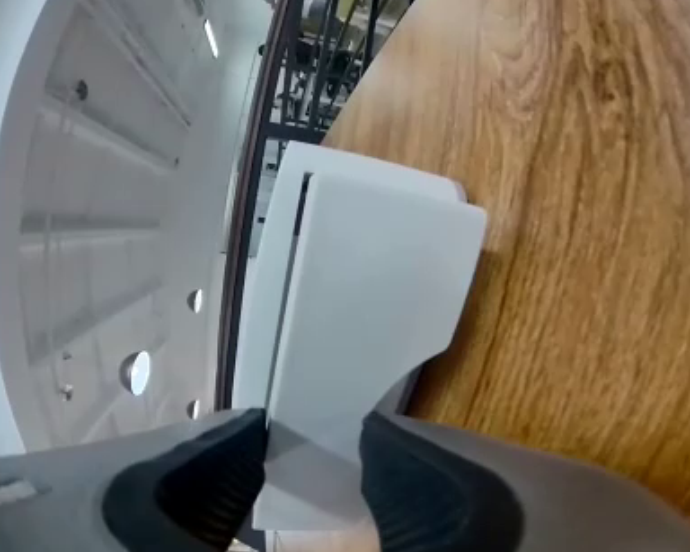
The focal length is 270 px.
the spot at (363,245) compared to the spot at (486,446), nearer: the spot at (486,446)
the drawer @ (374,276) range from camera: 0.10 m
distant one of the spot at (552,292), the spot at (105,209): the spot at (105,209)
